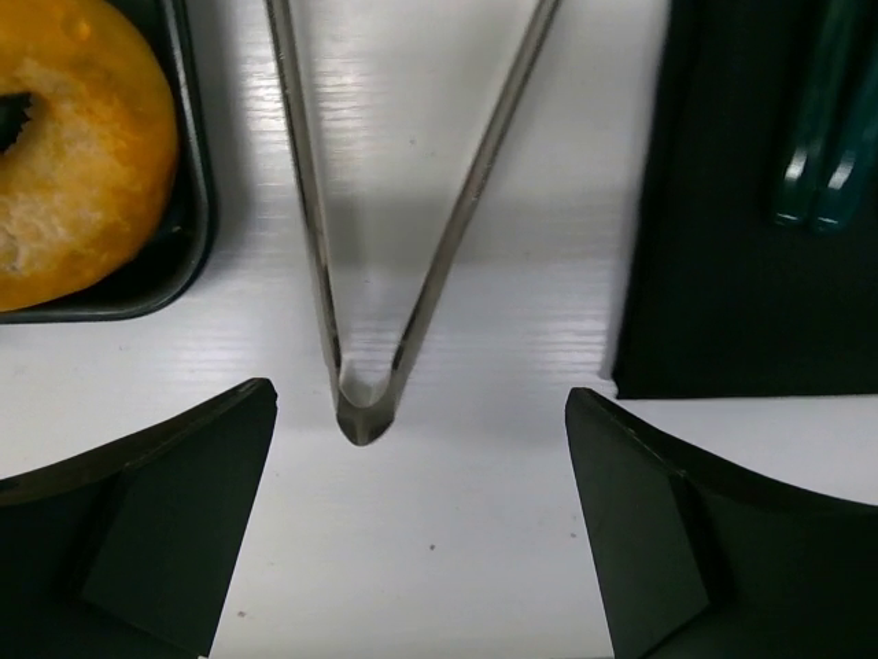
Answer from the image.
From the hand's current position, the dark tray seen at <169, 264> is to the left.
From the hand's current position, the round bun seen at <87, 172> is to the left.
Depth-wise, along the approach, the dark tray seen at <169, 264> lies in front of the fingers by 4.6 cm.
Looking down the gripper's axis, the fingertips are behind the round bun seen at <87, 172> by 4.0 cm.
